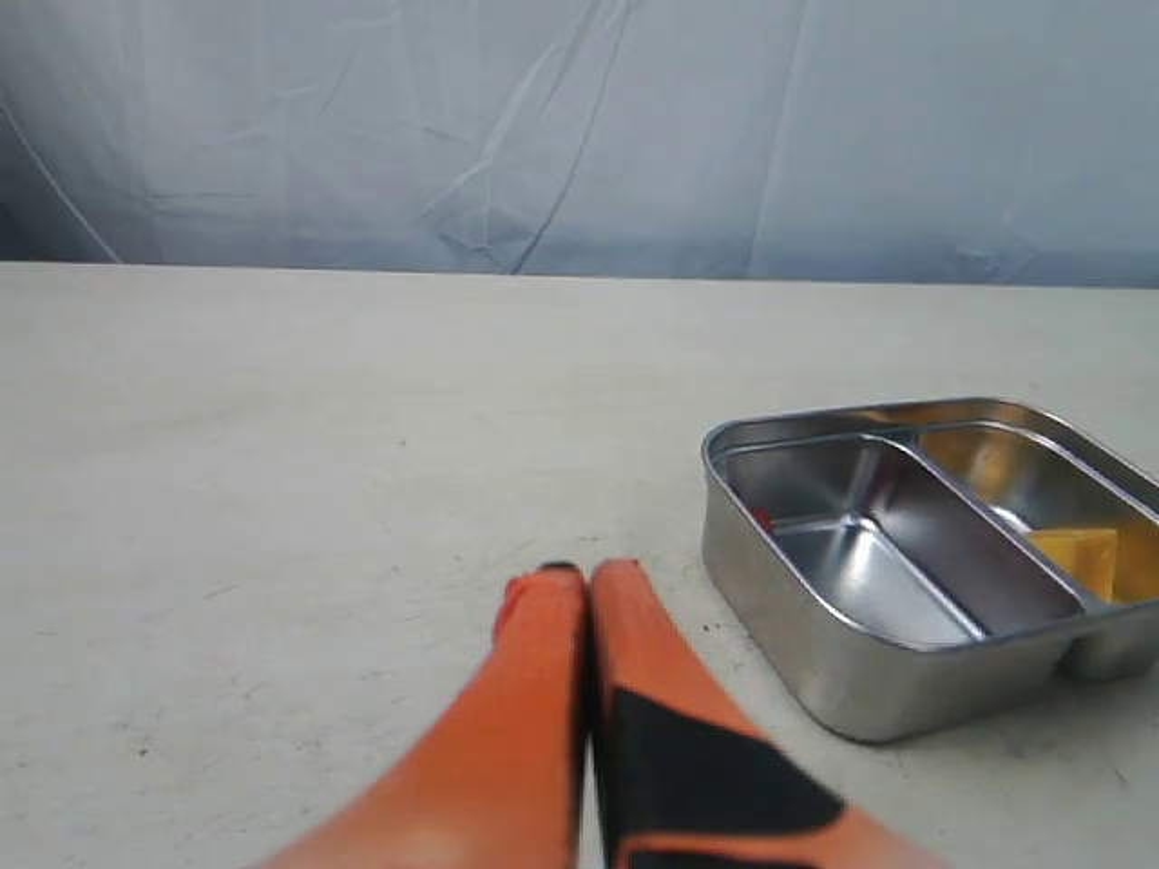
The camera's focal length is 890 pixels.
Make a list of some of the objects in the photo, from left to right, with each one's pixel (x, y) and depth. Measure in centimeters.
1. divided metal tray: [882, 560]; 44.9 cm
2. yellow block: [1089, 554]; 41.1 cm

